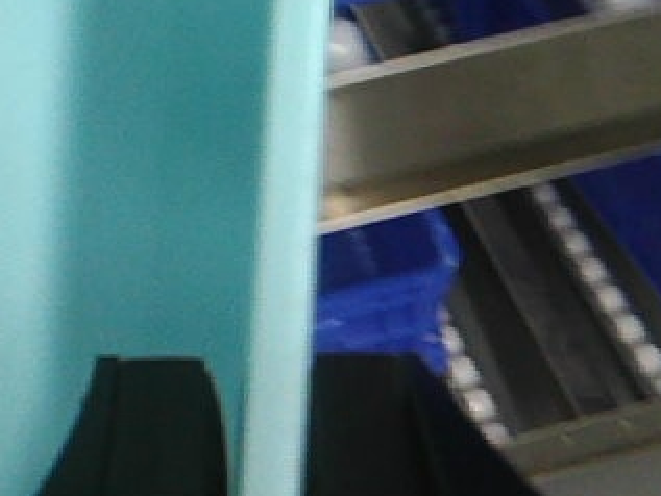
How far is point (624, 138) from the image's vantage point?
507 millimetres

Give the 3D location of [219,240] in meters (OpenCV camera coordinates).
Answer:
(-0.019, -0.001, 0.181)

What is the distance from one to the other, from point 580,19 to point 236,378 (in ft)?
1.089

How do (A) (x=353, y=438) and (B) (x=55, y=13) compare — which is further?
(B) (x=55, y=13)

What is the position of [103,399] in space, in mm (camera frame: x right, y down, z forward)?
(-22, 14, 99)

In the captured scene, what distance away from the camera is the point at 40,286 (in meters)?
0.164

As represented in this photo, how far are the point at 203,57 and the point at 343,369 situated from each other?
0.085 m

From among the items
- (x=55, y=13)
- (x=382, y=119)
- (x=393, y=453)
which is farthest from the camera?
(x=382, y=119)

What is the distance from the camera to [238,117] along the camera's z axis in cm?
18.6

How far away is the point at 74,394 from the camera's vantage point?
0.168 m

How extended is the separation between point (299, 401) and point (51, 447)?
0.085 m

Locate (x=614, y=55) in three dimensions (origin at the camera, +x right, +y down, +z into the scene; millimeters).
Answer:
(128, -88, 473)

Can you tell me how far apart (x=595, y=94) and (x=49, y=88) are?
1.215ft

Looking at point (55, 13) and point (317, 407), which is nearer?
point (317, 407)

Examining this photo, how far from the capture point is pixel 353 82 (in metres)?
0.442

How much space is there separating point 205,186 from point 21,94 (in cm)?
3.6

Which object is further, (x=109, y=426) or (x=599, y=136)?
(x=599, y=136)

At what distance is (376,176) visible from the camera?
0.484 metres

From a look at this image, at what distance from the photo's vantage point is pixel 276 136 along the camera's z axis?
115mm

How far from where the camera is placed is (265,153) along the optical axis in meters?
0.116

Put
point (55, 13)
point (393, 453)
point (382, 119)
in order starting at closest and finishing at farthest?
point (393, 453) < point (55, 13) < point (382, 119)

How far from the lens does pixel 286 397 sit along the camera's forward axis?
3.97 inches
